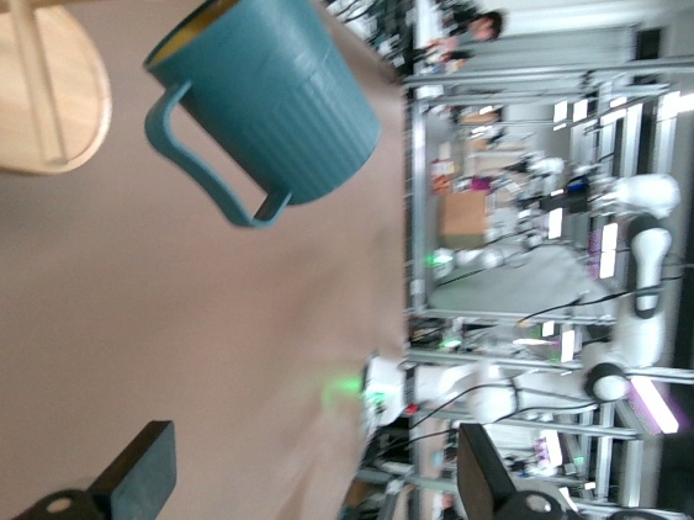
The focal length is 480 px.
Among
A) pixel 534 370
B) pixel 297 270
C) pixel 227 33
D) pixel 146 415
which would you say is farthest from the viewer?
pixel 534 370

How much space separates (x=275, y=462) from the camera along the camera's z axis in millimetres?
832

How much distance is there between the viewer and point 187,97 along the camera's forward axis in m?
0.21

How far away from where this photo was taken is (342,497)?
4.074 ft

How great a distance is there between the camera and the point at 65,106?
0.39 m

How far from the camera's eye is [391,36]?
1614 mm

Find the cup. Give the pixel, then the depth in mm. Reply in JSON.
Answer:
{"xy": [265, 85], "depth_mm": 208}

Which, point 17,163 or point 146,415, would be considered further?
point 146,415

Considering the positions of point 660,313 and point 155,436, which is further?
point 660,313

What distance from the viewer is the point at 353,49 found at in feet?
4.00

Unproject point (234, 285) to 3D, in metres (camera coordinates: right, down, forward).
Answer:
(-0.159, 0.036, 0.679)

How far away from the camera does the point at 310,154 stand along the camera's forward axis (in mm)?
232

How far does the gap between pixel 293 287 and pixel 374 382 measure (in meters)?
0.64

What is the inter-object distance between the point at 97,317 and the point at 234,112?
309 mm

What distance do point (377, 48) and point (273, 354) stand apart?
1.11 meters

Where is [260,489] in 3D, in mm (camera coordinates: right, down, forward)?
(-139, 371, 775)

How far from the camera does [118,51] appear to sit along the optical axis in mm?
452

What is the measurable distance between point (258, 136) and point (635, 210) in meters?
1.10
